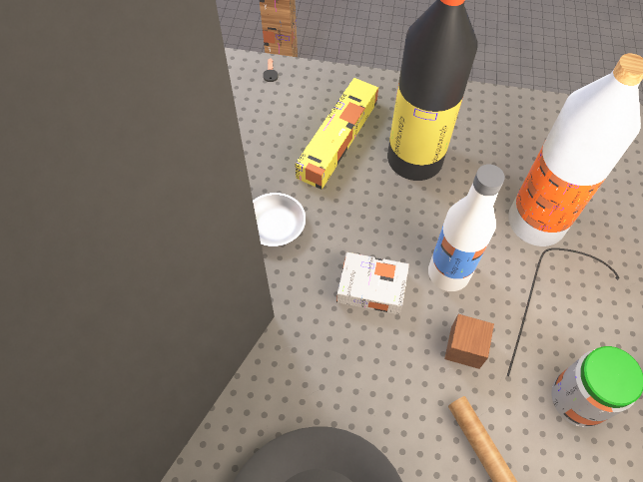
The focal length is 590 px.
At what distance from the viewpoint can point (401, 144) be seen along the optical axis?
2.735ft

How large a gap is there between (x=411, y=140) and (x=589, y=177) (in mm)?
243

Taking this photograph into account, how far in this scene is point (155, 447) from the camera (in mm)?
617

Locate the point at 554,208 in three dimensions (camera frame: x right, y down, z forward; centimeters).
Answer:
(30.4, -4.3, 74.9)

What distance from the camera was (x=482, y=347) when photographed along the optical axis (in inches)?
27.99

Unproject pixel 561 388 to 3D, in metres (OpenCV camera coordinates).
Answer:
(0.290, 0.179, 0.691)

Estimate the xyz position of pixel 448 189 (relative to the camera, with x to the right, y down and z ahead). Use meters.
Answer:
(0.193, -0.079, 0.881)

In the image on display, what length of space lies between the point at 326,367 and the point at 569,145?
1.307 ft

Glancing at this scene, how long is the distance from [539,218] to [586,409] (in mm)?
258

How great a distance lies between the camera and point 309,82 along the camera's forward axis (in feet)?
3.231

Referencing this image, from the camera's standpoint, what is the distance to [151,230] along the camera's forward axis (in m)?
0.410

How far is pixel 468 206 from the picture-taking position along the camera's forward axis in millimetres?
650

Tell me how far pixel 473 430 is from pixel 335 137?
456mm

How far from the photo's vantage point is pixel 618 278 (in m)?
0.804

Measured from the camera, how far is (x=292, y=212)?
85.3 centimetres

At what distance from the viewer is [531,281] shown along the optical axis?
0.805m

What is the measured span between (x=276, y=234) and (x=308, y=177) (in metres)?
0.100

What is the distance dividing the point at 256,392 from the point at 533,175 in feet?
1.475
